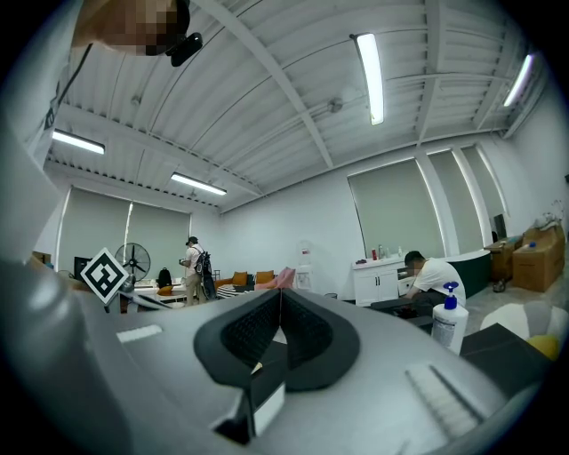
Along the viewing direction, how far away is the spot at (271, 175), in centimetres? 301.0 cm
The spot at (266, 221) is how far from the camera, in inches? 136.0 in
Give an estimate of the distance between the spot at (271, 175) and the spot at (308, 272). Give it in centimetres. 223.9 cm
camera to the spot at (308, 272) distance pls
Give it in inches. 90.6 in
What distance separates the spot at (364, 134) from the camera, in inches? 74.4 in
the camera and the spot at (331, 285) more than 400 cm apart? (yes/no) no
